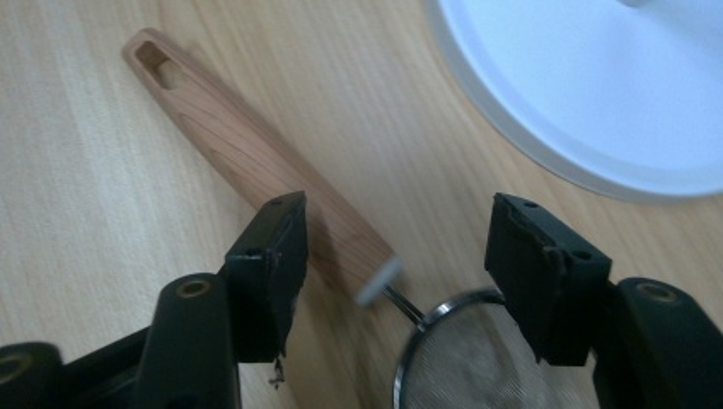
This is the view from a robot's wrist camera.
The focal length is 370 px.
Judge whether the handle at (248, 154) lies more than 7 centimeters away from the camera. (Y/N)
Y.
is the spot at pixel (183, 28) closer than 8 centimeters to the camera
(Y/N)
N.
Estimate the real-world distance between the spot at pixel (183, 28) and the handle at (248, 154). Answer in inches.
2.7 inches.
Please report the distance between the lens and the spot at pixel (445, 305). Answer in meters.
0.133 meters.
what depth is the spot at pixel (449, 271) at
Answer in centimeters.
14.6 centimeters.
